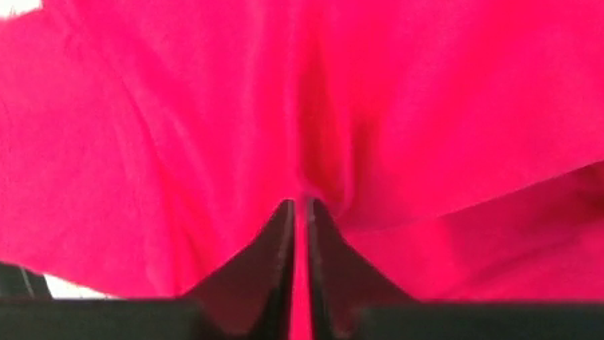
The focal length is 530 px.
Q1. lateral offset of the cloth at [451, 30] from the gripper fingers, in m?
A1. right by 0.054

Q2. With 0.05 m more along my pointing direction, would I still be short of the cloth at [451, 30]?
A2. yep

